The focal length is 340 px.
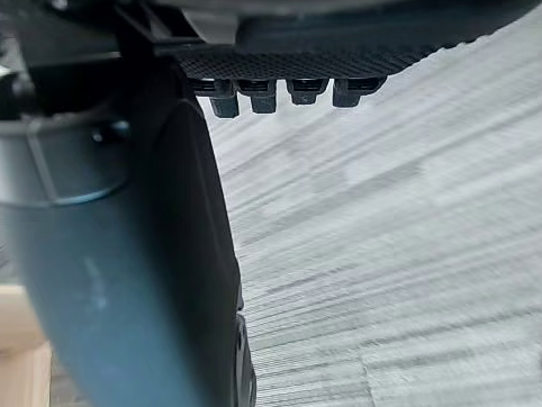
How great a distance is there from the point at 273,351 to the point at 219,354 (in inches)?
27.75

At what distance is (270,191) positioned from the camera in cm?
81.1

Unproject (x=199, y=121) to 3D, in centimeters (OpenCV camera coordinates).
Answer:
(-1.4, -1.6, 6.5)

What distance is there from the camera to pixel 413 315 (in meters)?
0.573

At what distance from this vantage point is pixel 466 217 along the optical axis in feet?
1.800

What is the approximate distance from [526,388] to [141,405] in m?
0.600

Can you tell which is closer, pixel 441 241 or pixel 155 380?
pixel 155 380

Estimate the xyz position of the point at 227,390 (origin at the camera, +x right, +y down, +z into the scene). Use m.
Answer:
(-0.009, 0.040, 0.077)

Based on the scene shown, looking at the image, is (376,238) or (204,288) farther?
(376,238)

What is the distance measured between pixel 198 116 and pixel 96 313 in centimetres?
3.8

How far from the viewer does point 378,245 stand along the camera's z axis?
62.9cm

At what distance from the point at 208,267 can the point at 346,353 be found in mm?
640

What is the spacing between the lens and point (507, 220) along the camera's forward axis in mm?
512

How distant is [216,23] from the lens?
51mm

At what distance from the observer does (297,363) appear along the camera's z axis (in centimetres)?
68.5

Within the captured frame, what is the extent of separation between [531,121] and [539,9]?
0.674ft

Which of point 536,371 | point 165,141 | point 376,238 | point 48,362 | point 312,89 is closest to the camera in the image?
point 165,141

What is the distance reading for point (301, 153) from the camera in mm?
779

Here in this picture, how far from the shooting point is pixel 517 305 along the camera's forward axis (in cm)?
49.0

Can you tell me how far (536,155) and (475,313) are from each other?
26.5 centimetres

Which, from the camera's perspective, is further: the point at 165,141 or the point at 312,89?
the point at 312,89

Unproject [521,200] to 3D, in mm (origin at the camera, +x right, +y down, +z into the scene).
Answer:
(389, -4, 506)

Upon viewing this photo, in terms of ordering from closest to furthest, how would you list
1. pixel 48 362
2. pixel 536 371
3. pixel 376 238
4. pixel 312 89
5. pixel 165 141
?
pixel 165 141
pixel 312 89
pixel 536 371
pixel 376 238
pixel 48 362
